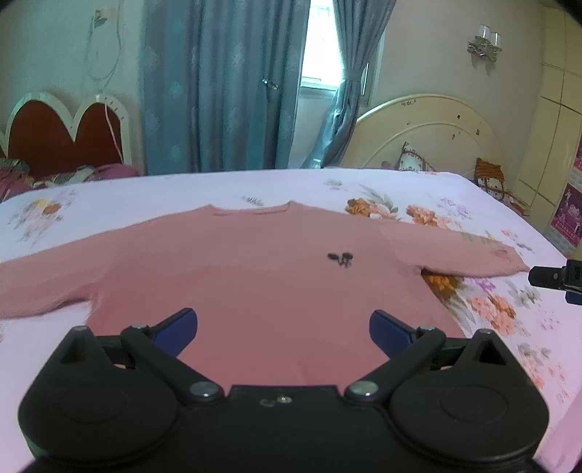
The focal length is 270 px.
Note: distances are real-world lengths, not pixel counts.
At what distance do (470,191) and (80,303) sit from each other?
106.5cm

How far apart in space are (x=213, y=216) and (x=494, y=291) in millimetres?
530

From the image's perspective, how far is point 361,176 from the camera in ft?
2.31

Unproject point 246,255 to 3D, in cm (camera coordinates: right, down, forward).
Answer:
(-5.8, 1.3, 38.5)

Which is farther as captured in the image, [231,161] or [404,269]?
[231,161]

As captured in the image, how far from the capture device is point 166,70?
1028 millimetres

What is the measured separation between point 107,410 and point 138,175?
5.001 ft

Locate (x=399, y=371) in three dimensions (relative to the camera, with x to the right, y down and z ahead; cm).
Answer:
(3.2, 3.6, 6.6)

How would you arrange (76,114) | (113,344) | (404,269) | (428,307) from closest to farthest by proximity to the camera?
(113,344), (428,307), (404,269), (76,114)

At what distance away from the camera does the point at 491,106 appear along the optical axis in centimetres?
140.3

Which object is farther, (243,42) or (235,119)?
(235,119)

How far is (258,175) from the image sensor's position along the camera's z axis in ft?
2.13

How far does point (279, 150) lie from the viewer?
4.489 ft

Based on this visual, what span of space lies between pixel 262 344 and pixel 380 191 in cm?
52.3

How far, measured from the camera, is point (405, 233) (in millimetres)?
491

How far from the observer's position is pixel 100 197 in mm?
503

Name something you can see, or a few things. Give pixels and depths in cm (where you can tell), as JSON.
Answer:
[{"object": "red heart-shaped headboard", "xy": [66, 135]}, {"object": "pale pink floral sheet", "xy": [491, 309], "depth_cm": 33.2}, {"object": "small dark emblem", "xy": [340, 259], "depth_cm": 40.0}, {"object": "pink long-sleeved sweater", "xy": [262, 277], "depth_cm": 34.8}]

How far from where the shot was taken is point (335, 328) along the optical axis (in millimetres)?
286
